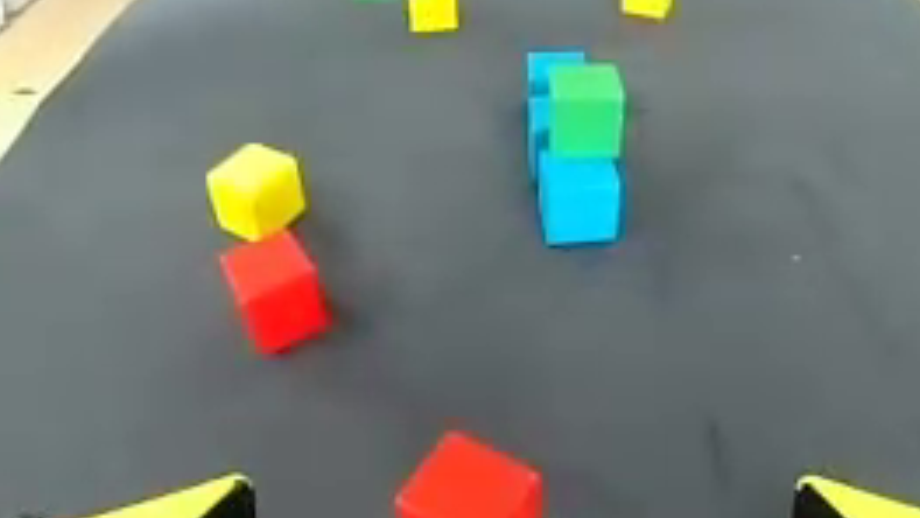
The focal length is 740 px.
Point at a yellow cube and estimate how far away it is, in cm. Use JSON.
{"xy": [260, 183], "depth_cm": 29.9}
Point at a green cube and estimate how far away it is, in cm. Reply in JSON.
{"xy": [585, 89], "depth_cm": 30.1}
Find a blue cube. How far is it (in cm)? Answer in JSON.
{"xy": [578, 187], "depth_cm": 30.3}
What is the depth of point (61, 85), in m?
0.435
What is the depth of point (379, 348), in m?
0.271
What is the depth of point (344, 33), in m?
0.475
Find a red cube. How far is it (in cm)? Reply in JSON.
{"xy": [274, 281], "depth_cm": 25.4}
